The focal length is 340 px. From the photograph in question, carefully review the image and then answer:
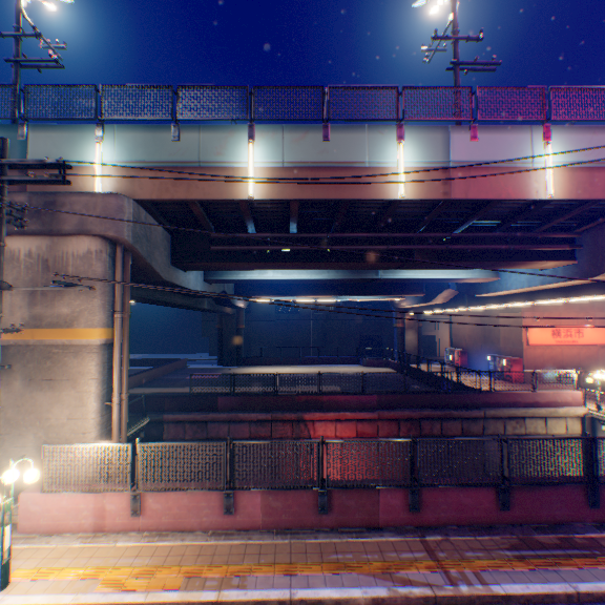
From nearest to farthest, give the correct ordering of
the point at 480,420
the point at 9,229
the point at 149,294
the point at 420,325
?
the point at 9,229
the point at 149,294
the point at 480,420
the point at 420,325

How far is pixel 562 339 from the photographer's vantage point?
28.1 meters

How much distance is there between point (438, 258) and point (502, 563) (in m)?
10.8

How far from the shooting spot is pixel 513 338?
29.2 m

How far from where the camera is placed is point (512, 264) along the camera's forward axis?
1562 centimetres

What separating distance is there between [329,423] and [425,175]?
13711 mm

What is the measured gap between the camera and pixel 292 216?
12739 millimetres

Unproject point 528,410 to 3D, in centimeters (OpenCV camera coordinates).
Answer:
(1284, 610, 1936)

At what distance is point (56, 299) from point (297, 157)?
880 cm

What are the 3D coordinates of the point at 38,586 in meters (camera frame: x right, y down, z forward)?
(-5.27, 5.65, 6.55)

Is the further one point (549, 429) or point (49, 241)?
point (549, 429)

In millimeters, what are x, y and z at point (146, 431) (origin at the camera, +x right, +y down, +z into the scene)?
(-8742, 7189, 18579)

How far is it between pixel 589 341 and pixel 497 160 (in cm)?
2508

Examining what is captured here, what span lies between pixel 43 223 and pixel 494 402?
22773mm

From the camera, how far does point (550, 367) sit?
2808cm

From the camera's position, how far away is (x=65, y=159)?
36.0ft

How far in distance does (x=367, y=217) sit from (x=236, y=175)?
18.0 feet

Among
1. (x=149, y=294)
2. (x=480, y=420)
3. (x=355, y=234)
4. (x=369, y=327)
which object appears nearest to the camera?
(x=355, y=234)

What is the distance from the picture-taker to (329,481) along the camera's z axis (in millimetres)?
8383

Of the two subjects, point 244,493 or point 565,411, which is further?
point 565,411

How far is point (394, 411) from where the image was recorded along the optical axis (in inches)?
750

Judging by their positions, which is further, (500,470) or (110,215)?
(110,215)

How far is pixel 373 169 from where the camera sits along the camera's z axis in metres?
11.4
